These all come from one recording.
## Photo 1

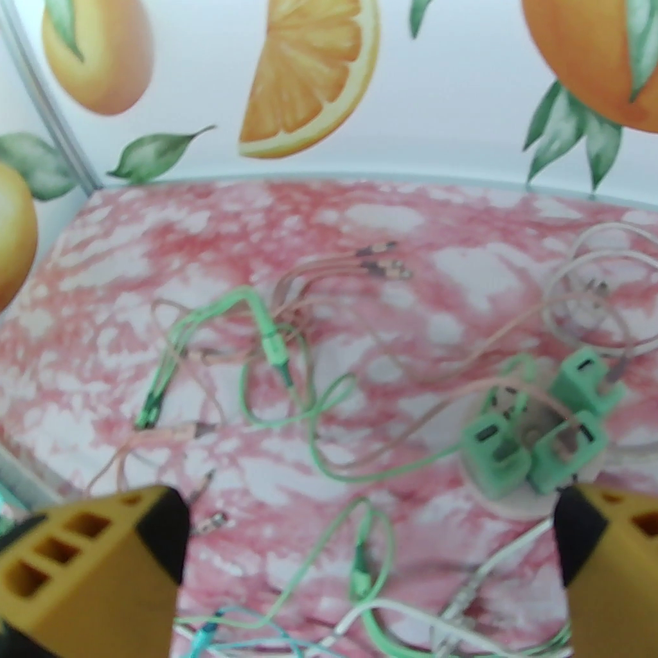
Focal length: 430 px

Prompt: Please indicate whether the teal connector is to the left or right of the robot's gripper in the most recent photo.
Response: right

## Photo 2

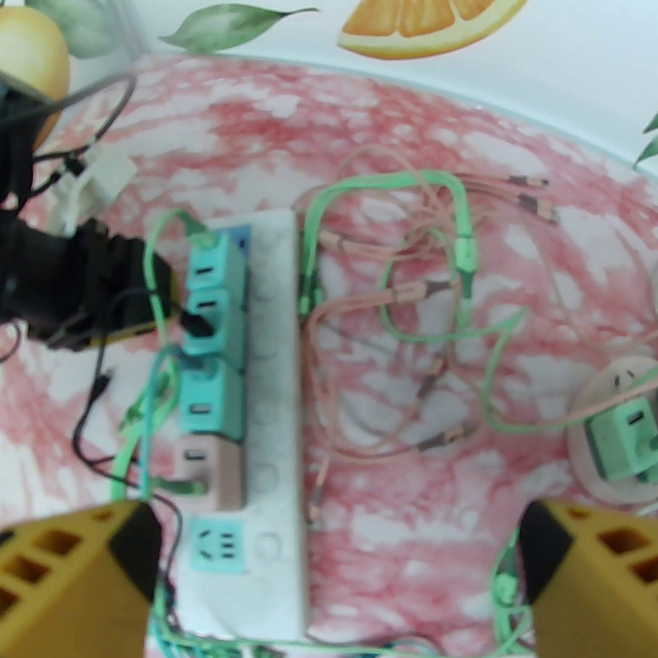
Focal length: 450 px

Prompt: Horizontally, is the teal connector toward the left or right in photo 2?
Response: left

